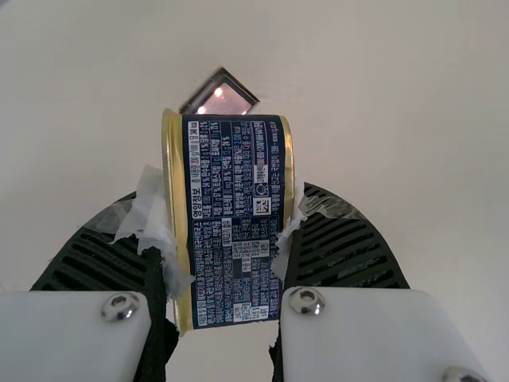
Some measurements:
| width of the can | 4.2 centimeters |
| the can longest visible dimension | 7.8 centimeters |
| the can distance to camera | 10.7 centimeters |
